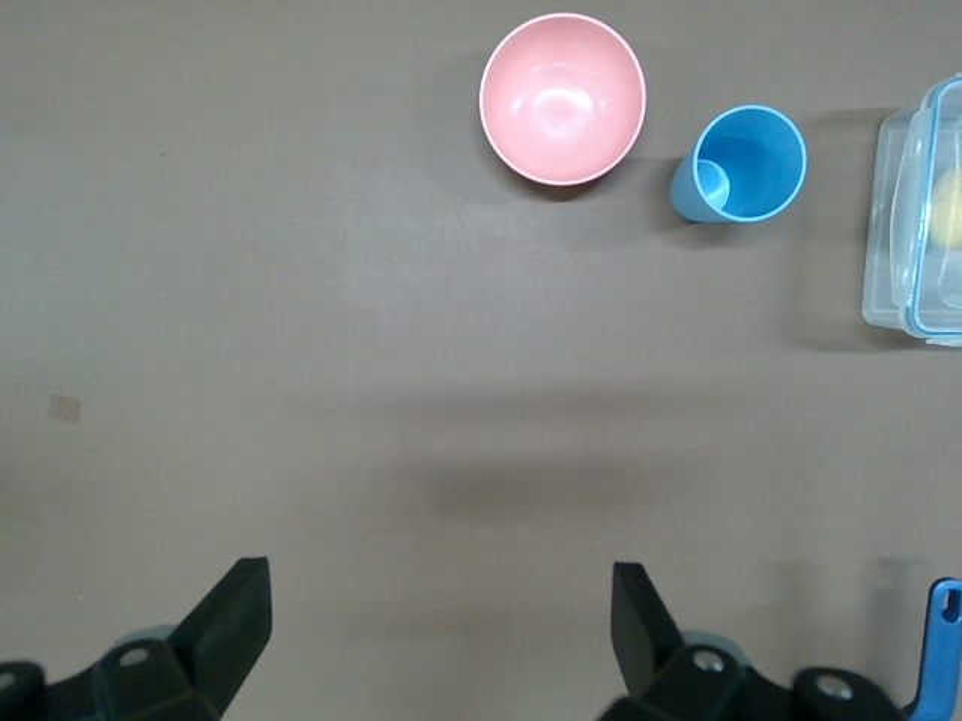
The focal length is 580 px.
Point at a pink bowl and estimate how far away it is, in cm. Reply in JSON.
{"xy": [562, 83], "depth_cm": 50.2}
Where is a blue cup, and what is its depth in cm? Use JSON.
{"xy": [743, 171], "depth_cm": 49.5}
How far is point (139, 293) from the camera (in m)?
0.544
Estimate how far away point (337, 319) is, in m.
0.543
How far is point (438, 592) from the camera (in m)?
0.573
